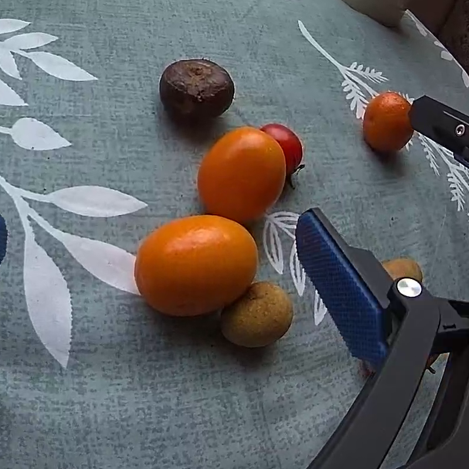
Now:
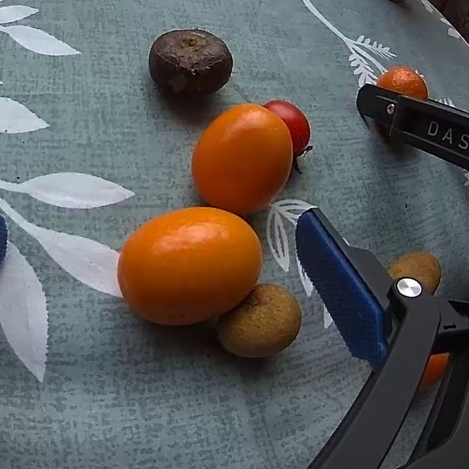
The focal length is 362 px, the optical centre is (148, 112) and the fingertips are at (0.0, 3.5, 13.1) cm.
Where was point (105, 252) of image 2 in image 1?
[122, 255]
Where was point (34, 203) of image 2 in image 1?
[59, 211]
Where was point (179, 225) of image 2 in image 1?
[188, 229]
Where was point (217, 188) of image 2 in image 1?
[219, 200]
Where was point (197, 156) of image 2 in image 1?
[202, 172]
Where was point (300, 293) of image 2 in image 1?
[293, 293]
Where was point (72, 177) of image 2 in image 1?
[93, 190]
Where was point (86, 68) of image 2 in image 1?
[103, 93]
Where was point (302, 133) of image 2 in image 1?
[295, 153]
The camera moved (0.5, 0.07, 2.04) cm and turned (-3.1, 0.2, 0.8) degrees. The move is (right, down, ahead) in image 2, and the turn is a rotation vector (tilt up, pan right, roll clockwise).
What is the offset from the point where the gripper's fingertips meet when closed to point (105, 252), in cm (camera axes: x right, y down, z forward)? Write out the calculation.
In image 1: (122, 255)
Lens distortion: small
Corrected for the turn = (122, 255) rotated by (3.1, -0.2, -0.8) degrees = (123, 233)
Parallax in y = 233 − 252 = -19 px
Pixels from centre = 233 − 112 = 121 px
Depth = (focal length × move down − pixels from centre × move ahead) / parallax = (362 × 0.07 − 121 × 2.04) / (-19) = (25.34 − 246.84) / (-19) = -221.5 / (-19) = 11.7 cm
Right of the camera ≈ -1.5 cm
Down from the camera ≈ 4.8 cm
From the fingertips = (right, down, depth) − fingertips = (-1.5, 4.8, 11.7) − (0.0, 3.5, 13.1) = (-1.5, 1.3, -1.4) cm
Is that point where the fingertips would close? yes
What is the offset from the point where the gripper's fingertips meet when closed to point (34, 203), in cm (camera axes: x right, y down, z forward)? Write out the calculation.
In image 1: (59, 211)
Lens distortion: too large to triangulate
Estimated depth ≈ 12.6 cm
Right of the camera ≈ -4.2 cm
Down from the camera ≈ 3.3 cm
From the fingertips = (right, down, depth) − fingertips = (-4.2, 3.3, 12.6) − (0.0, 3.5, 13.1) = (-4.2, -0.2, -0.5) cm
Is that point where the fingertips would close? maybe
